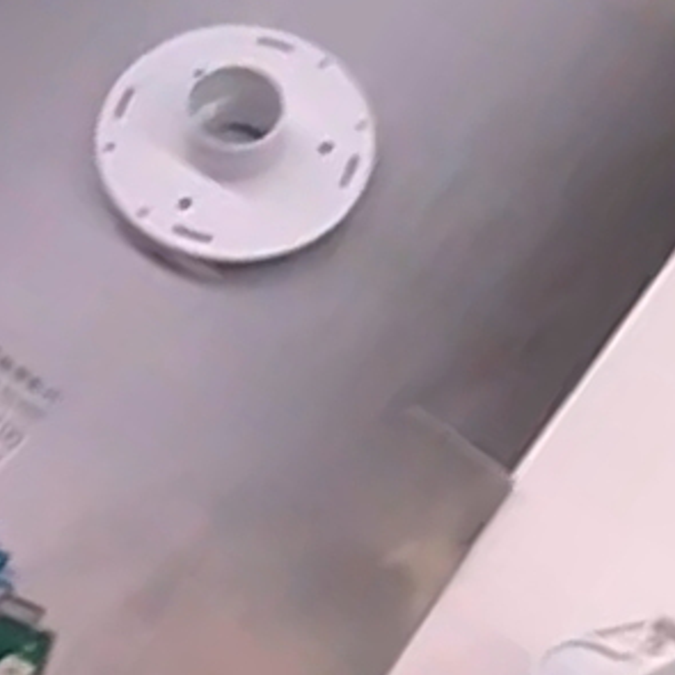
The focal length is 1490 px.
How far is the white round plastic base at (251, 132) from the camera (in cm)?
38.5
